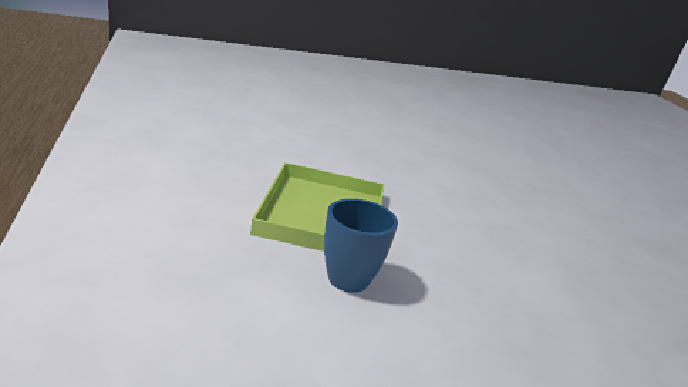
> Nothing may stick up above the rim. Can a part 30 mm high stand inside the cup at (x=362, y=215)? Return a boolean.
true
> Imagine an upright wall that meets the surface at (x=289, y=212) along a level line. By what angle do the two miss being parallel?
90°
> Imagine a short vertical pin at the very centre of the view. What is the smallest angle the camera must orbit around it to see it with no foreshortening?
26°
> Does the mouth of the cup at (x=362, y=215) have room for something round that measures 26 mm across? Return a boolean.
true
